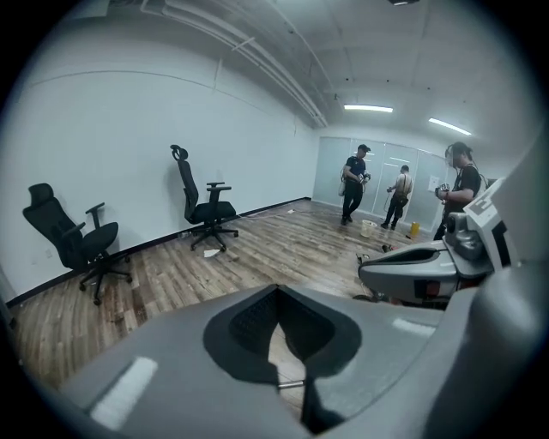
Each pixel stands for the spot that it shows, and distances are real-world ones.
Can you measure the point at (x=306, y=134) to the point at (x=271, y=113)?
1.78 m
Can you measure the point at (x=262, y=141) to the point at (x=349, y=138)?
3.21 m
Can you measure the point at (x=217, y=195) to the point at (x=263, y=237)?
0.88 m
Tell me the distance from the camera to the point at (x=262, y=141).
2.36 m
